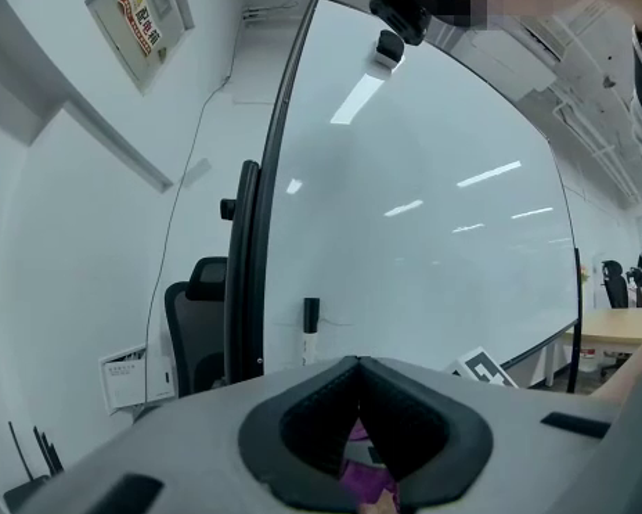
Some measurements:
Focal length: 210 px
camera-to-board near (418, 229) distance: 29.4 cm
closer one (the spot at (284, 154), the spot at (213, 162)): The spot at (284, 154)
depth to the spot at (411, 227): 29.1 cm
